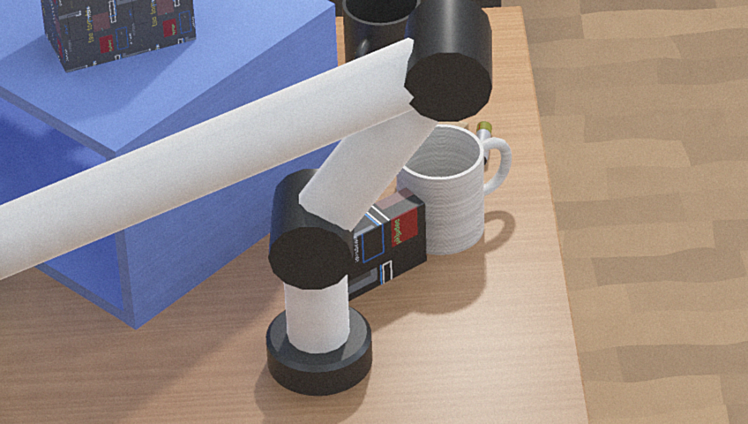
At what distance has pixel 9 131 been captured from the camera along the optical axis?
2.626 metres

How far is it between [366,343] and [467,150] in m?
0.233

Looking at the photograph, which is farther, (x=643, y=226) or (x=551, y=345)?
(x=643, y=226)

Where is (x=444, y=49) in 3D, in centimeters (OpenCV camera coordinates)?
(5.3, -12.3, 213.4)

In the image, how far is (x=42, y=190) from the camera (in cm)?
215.2

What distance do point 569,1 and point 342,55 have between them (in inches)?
48.76

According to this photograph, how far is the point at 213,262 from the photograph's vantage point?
8.121ft

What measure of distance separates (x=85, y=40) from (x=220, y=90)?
0.122 m

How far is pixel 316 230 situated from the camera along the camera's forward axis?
224.7cm

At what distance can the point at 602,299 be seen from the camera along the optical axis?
3.439 metres

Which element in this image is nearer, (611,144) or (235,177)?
(235,177)

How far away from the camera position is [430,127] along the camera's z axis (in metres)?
2.200

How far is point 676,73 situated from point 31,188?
1424mm

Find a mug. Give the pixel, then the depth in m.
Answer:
(452, 185), 2.443 m

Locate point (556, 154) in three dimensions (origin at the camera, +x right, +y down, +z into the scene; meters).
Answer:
(0.236, -0.075, 3.657)

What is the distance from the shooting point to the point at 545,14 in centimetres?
389.3

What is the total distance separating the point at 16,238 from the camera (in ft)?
6.997
